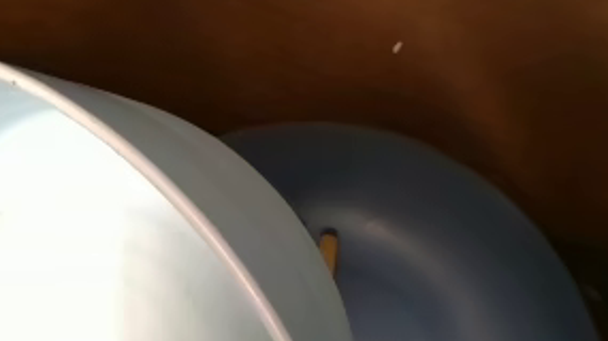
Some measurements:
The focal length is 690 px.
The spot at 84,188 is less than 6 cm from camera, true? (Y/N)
N.
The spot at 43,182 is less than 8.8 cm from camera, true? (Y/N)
N.
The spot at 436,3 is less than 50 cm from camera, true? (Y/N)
Y.
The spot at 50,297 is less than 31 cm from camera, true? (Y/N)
Y.
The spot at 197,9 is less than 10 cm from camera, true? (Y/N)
N.
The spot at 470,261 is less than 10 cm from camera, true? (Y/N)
N.
